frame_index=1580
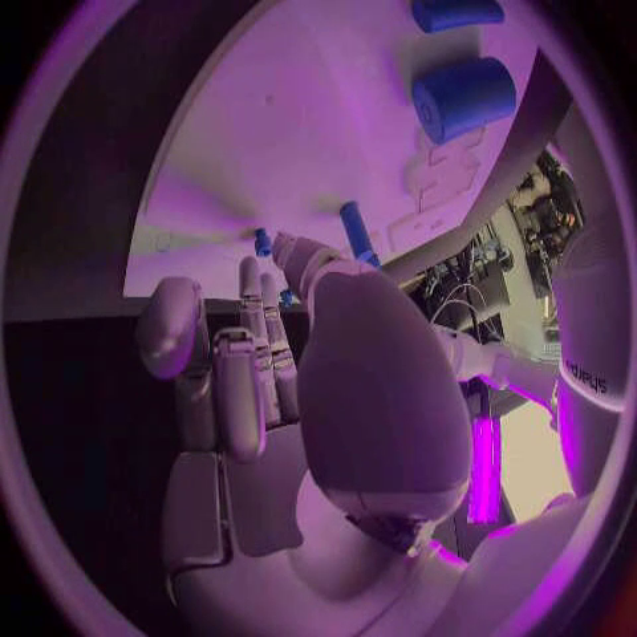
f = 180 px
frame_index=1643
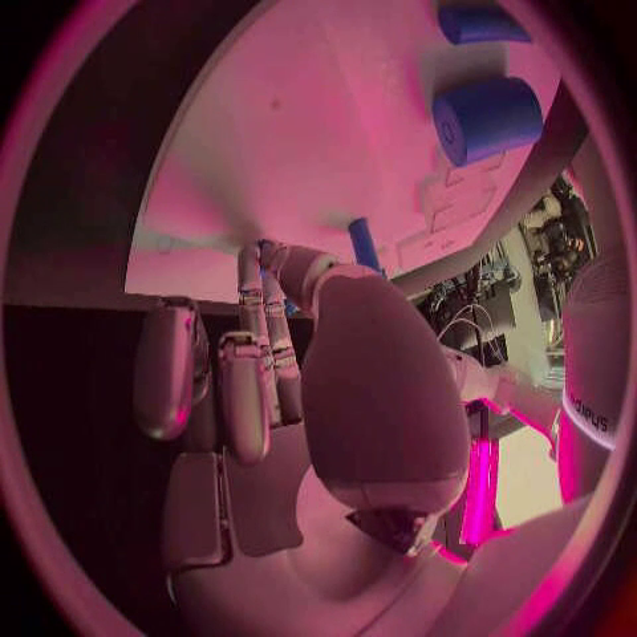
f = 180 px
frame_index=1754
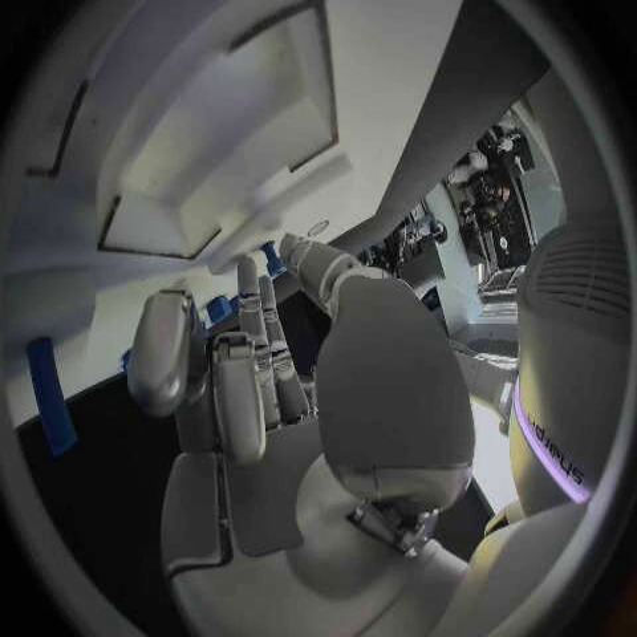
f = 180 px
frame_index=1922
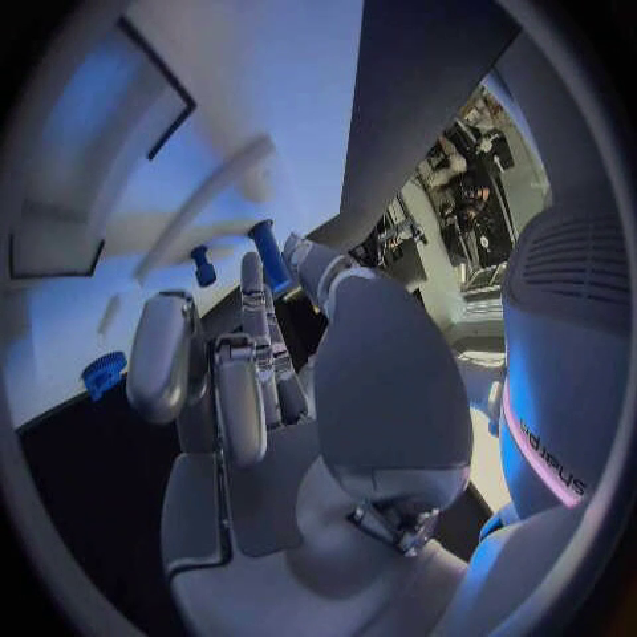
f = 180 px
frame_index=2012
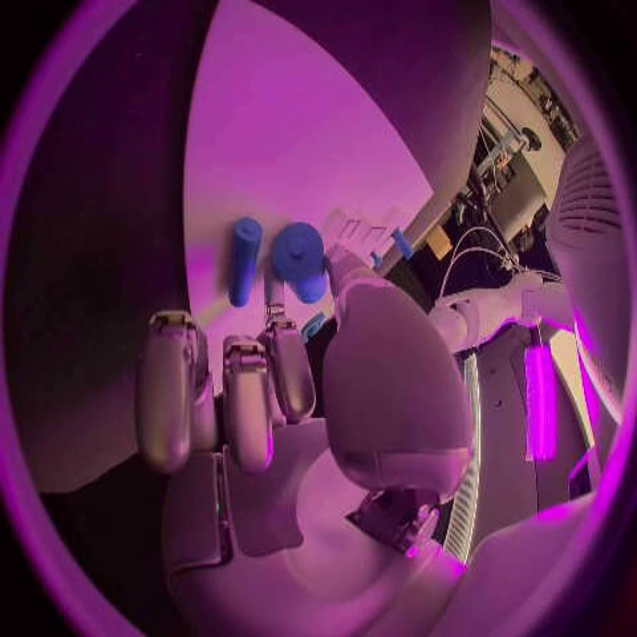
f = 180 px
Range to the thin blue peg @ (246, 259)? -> Estimated at 82 millimetres.
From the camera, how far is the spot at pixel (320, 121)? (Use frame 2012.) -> About 64 millimetres from the camera.
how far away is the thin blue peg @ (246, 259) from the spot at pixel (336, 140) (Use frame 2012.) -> roughly 70 millimetres
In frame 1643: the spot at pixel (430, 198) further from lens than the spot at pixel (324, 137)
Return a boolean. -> true
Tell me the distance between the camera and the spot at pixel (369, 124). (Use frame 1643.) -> That's 67 millimetres.
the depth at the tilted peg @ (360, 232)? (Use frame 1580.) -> Roughly 127 millimetres from the viewpoint.
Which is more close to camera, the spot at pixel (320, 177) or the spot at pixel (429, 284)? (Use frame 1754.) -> The spot at pixel (320, 177) is the nearer one.
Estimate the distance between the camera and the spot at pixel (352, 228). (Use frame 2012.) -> Close to 140 millimetres.
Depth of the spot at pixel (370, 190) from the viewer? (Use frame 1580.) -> Looks like 137 millimetres.
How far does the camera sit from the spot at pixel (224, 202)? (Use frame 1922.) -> I'd estimate 83 millimetres.
